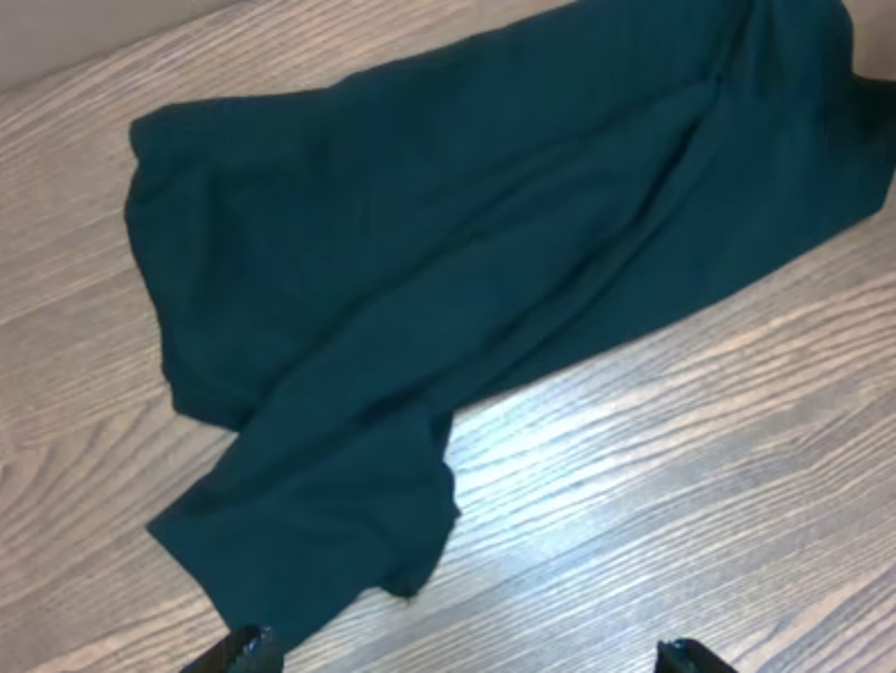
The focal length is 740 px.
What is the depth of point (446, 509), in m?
0.441
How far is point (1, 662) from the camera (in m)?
0.421
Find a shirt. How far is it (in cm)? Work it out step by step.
Pixel: (494, 268)
Edge pixels: (169, 391), (878, 209)
Apparent size = √((878 − 169)² + (391 − 209)²) = 732 px
True size ≈ 47.8 cm
Depth = focal length × true size ÷ apparent size = 740 × 47.8 ÷ 732 = 48.3 cm
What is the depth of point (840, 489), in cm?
44.7
